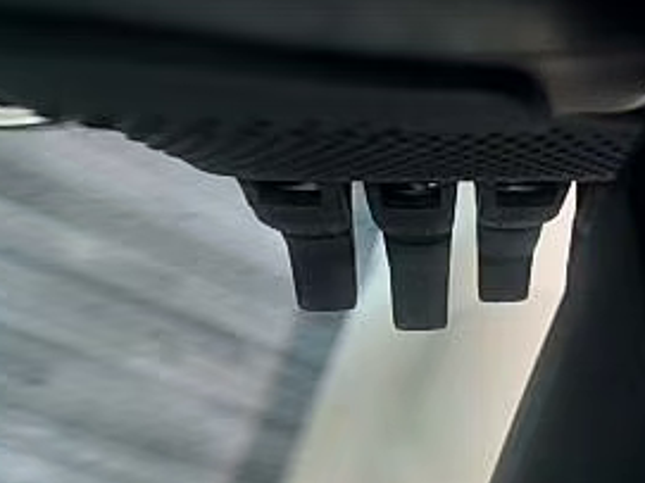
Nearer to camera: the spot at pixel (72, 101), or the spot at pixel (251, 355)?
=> spot at pixel (72, 101)
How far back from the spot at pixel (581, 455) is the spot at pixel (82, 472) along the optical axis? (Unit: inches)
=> 20.2
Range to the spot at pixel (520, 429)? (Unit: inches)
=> 3.3
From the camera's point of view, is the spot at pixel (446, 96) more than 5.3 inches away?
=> nope
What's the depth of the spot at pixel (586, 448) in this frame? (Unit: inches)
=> 2.9
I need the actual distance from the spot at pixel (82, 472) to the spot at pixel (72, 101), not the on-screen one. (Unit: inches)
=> 22.1
